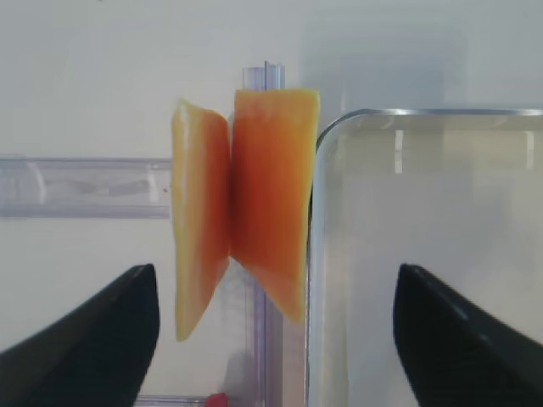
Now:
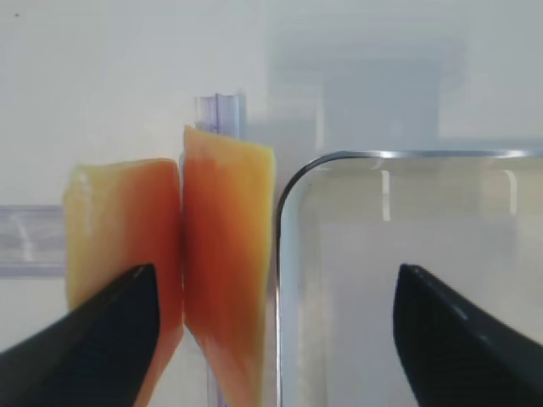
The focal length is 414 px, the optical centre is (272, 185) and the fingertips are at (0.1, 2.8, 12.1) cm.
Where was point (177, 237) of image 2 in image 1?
[228, 183]
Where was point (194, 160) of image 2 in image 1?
[246, 116]
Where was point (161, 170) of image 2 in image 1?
[221, 124]
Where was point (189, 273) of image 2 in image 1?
[237, 213]
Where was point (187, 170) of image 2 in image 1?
[237, 127]
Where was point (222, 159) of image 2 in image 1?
[273, 109]
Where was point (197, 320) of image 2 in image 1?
[243, 252]
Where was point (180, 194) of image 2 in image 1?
[230, 149]
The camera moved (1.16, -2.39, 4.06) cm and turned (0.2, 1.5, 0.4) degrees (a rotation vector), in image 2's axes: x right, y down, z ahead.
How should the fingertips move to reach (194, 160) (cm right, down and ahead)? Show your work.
Same point in image 1: (246, 116)
Lens distortion: small
Corrected for the turn = (246, 116) rotated by (-0.2, -1.5, -0.4) degrees = (235, 118)
Disparity in y = 118 − 160 = -42 px
Pixels from centre = 118 − 185 = -67 px
Depth = (focal length × move down − pixels from centre × move ahead) ÷ disparity = (414 × (-2.39) − (-67) × 4.06) ÷ (-42) = (-989.46 − (-272.02)) ÷ (-42) = -717.44 ÷ (-42) = 17.1 cm
Right of the camera = (x − centre x) × depth ÷ focal length = (194 − 272) × 17.1 ÷ 414 = -3.2 cm
Down from the camera = (y − centre y) × depth ÷ focal length = (160 − 185) × 17.1 ÷ 414 = -1.0 cm
From the fingertips = (right, down, depth) − fingertips = (-3.2, -1.0, 17.1) − (0.1, 2.8, 12.1) = (-3.3, -3.8, 5.0) cm
Between the fingers? no
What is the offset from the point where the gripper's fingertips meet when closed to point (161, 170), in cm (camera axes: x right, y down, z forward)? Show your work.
Same point in image 1: (221, 124)
Lens distortion: small
Corrected for the turn = (221, 124) rotated by (-0.2, -1.5, -0.4) degrees = (210, 126)
Disparity in x = 210 − 161 = 49 px
Pixels from centre = 210 − 272 = -62 px
Depth = (focal length × move right − pixels from centre × move ahead) ÷ disparity = (414 × 1.16 − (-62) × 4.06) ÷ 49 = (480.24 − (-251.72)) ÷ 49 = 731.96 ÷ 49 = 14.9 cm
Right of the camera = (x − centre x) × depth ÷ focal length = (161 − 272) × 14.9 ÷ 414 = -4.0 cm
Down from the camera = (y − centre y) × depth ÷ focal length = (170 − 185) × 14.9 ÷ 414 = -0.5 cm
From the fingertips = (right, down, depth) − fingertips = (-4.0, -0.5, 14.9) − (0.1, 2.8, 12.1) = (-4.1, -3.3, 2.8) cm
Between the fingers? no
